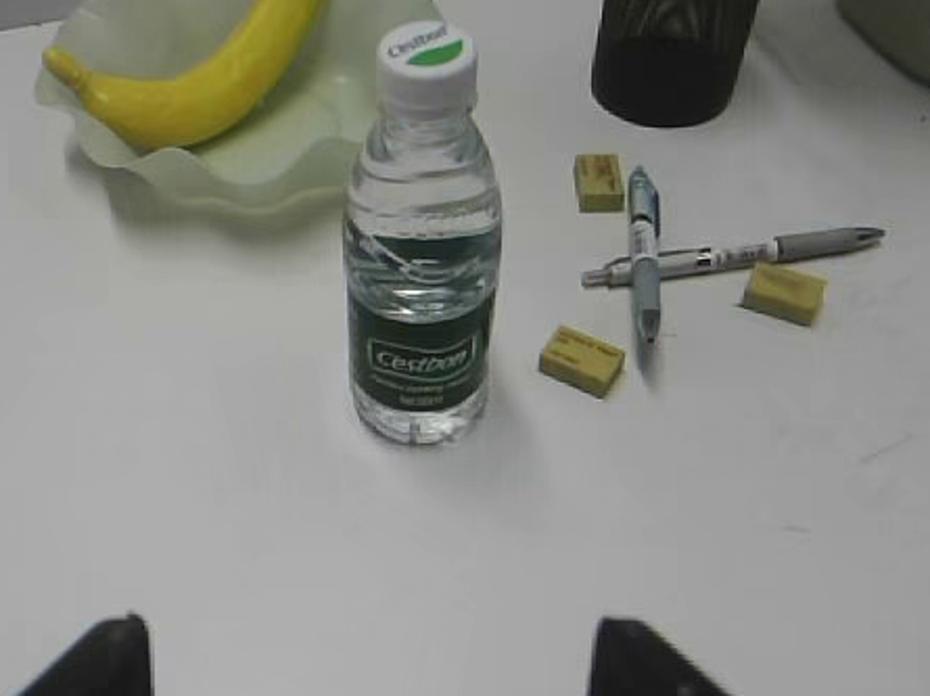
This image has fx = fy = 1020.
(1) gripper aperture needed for the bottle at [423, 197]?
(A) 2.2 inches (B) 1.3 inches
Solution: (A)
(2) Which is farther away in this picture, the blue-capped pen at [642, 197] or the bottle at [423, 197]?
(A) the bottle (B) the blue-capped pen
Solution: (B)
(3) depth from camera for the banana at [182, 109]
(A) 21.5 inches (B) 34.2 inches
Solution: (A)
(4) Please report the distance between the lens and the plate at [164, 13].
(A) 35.2 inches (B) 23.6 inches
Solution: (B)
